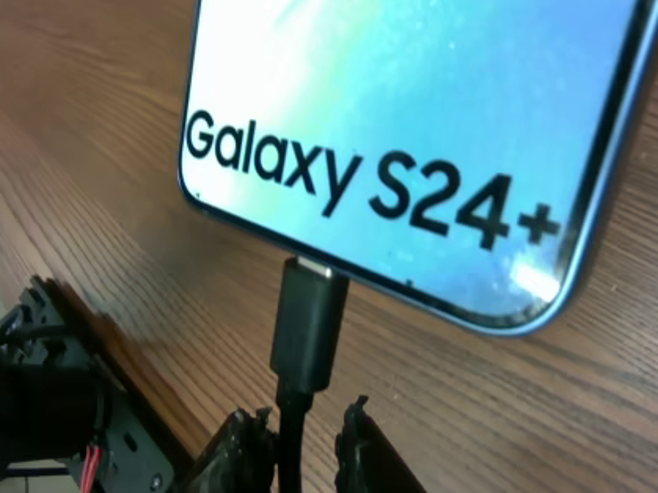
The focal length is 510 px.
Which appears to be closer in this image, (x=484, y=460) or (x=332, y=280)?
(x=332, y=280)

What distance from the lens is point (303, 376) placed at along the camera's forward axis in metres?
0.09

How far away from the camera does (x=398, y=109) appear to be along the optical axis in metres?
0.07

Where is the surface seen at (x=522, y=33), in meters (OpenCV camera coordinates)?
(0.023, -0.025, 0.061)

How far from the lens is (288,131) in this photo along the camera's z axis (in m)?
0.08

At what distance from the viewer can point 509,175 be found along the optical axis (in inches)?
2.45

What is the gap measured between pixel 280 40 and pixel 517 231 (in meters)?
0.05

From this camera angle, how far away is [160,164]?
1.435 ft

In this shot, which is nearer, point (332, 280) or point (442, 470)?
point (332, 280)

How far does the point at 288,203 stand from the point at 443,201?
2.6 cm

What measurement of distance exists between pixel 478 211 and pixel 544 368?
22.3 cm

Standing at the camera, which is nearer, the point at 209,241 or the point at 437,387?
the point at 437,387

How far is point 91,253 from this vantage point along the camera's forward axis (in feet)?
1.48

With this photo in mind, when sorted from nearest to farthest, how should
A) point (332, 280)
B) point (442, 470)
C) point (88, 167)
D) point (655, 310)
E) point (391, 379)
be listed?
1. point (332, 280)
2. point (655, 310)
3. point (442, 470)
4. point (391, 379)
5. point (88, 167)

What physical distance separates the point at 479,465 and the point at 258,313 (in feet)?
0.55

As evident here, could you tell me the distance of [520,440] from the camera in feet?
0.84

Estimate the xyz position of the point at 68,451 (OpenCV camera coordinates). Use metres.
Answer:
(-0.174, 0.137, 0.329)

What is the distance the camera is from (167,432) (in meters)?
0.35

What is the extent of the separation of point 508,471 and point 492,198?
23.4 centimetres

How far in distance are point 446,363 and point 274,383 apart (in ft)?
0.37

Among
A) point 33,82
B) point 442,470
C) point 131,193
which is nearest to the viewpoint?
point 442,470

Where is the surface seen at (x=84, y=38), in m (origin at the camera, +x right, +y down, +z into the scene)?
(-0.271, -0.230, 0.553)

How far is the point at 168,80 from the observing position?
46.2 cm
